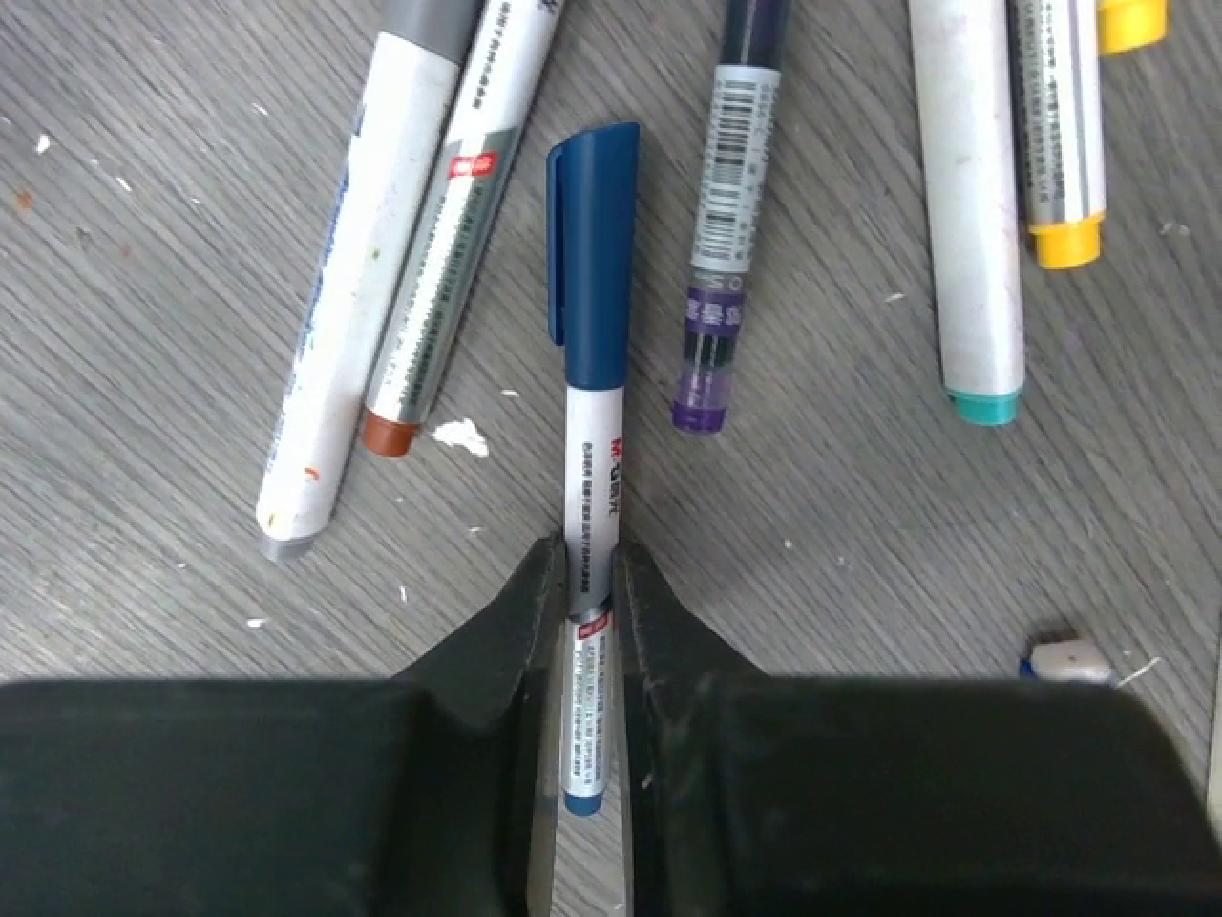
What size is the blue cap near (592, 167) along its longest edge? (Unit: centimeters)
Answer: approximately 4.0 cm
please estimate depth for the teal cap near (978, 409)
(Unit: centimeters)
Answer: approximately 13.1 cm
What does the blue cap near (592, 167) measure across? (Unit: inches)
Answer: approximately 0.5 in
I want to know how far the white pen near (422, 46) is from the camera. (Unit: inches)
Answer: approximately 4.3 in
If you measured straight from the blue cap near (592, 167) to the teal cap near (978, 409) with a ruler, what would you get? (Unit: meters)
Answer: approximately 0.078 m
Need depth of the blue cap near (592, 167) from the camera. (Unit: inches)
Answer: approximately 4.4 in
